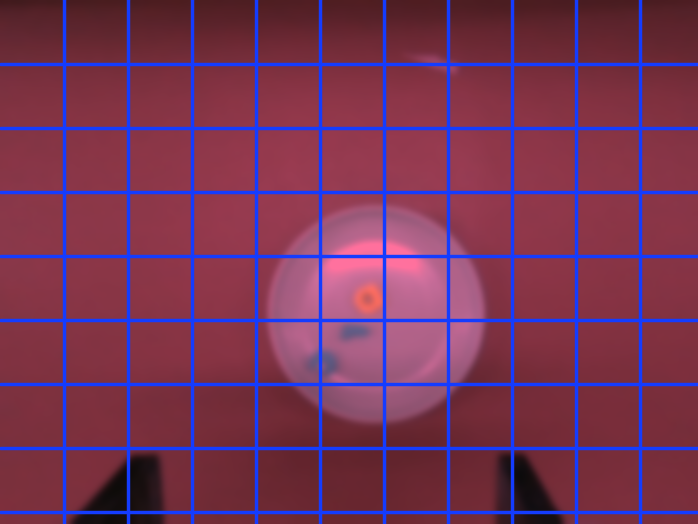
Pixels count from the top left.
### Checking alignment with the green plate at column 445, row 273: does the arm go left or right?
Right

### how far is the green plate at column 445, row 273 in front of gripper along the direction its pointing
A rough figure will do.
370 millimeters

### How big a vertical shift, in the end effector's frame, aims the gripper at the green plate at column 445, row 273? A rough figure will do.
Up: 9 millimeters

